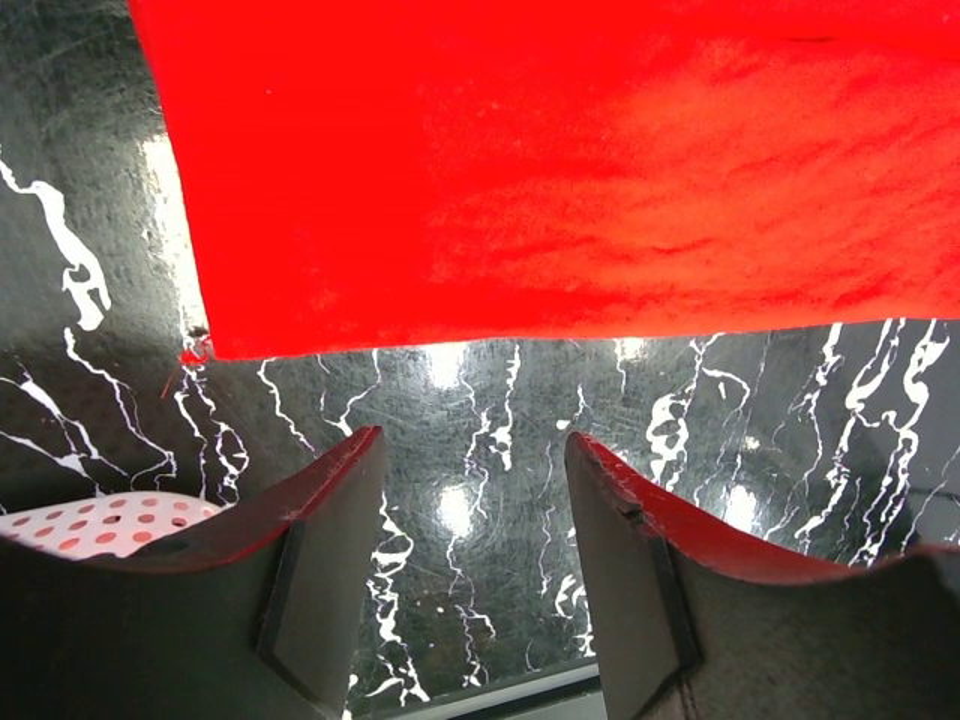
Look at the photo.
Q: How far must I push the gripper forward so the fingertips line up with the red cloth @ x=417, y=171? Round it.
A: 0.11 m
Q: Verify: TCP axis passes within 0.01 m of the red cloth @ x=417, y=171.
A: no
